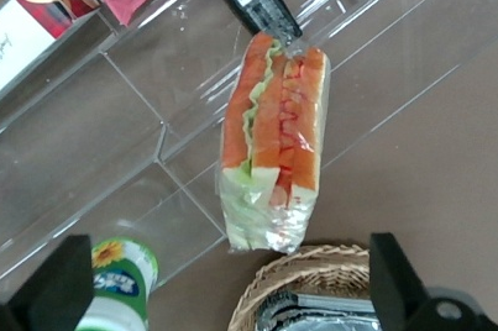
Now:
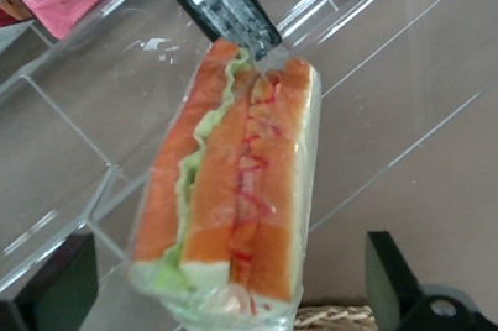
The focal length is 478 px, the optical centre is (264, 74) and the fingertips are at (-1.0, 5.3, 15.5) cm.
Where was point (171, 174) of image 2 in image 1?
[238, 121]
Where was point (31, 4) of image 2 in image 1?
out of view
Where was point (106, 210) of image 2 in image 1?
[168, 154]
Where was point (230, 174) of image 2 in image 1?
[275, 122]
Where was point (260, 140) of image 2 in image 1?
[292, 101]
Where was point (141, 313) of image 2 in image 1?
[191, 226]
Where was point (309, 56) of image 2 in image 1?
[322, 44]
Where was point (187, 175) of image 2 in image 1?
[248, 122]
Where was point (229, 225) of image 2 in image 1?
[278, 150]
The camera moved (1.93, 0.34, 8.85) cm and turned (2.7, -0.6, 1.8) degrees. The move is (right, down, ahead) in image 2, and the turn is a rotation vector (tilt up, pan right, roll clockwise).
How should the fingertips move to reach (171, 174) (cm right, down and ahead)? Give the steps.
Same point in image 1: (238, 121)
Lens distortion: small
With the camera's turn undone = (238, 121) rotated by (-2.7, 0.6, -1.8) degrees = (245, 145)
Disparity in x = 245 - 171 = 74 px
Pixels from centre = 245 - 264 = -19 px
Depth = (focal length * move right - pixels from centre * move ahead) / disparity = (478 * 1.93 - (-19) * 8.85) / 74 = (922.54 - (-168.15)) / 74 = 1090.69 / 74 = 14.7 cm
Right of the camera = (x - centre x) * depth / focal length = (171 - 264) * 14.7 / 478 = -2.9 cm
Down from the camera = (y - centre y) * depth / focal length = (174 - 74) * 14.7 / 478 = 3.1 cm
Offset = (right, down, depth) - fingertips = (-2.9, 3.1, 14.7) - (-1.0, 5.3, 15.5) = (-1.9, -2.2, -0.8) cm
Is that point where the fingertips would close? no
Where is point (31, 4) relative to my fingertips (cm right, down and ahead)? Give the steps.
Same point in image 1: out of view, so can't triangulate
Depth ≈ 28.9 cm
Right of the camera = (x - centre x) * depth / focal length = (31 - 264) * 28.9 / 478 = -14.1 cm
Down from the camera = (y - centre y) * depth / focal length = (4 - 74) * 28.9 / 478 = -4.2 cm
Offset = (right, down, depth) - fingertips = (-14.1, -4.2, 28.9) - (-1.0, 5.3, 15.5) = (-13.1, -9.5, 13.4) cm
Is that point where the fingertips would close? no
